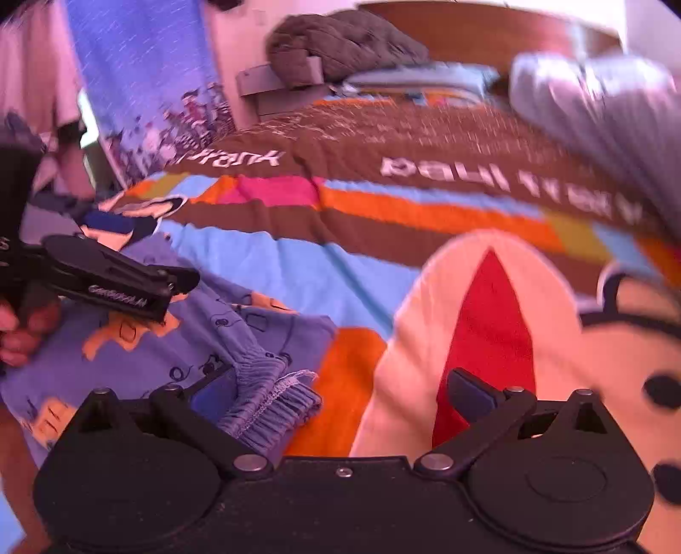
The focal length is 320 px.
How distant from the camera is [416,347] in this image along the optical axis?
0.18 metres

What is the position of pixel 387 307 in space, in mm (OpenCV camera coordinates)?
(28, 8, 206)

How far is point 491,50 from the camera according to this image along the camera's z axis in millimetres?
1094

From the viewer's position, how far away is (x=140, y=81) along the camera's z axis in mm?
700

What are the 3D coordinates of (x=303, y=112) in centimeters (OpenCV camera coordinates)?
(-12.7, -55.4, 85.3)

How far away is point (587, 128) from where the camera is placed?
42.1 centimetres

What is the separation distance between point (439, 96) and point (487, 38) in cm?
57.8

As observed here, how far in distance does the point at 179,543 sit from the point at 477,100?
1.37 meters

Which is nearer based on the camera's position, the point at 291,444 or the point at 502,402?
the point at 502,402

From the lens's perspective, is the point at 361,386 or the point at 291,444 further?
the point at 361,386

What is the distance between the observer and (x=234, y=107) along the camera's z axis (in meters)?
1.20

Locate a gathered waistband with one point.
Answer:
[272,396]

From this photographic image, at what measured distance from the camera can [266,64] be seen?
1.13 metres

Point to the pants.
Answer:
(178,336)

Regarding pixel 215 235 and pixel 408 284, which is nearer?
pixel 408 284

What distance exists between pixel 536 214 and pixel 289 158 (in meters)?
0.38

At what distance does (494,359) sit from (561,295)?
3.49 inches

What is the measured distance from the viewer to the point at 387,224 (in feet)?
0.95

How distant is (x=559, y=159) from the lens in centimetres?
43.6
